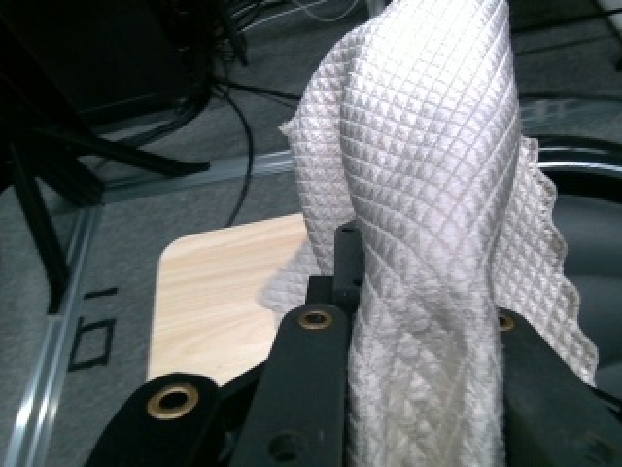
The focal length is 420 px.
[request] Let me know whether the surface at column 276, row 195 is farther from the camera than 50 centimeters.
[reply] yes
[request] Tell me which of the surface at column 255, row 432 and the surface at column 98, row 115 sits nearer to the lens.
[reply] surface at column 255, row 432
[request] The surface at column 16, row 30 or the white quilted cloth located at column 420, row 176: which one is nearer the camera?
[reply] white quilted cloth located at column 420, row 176
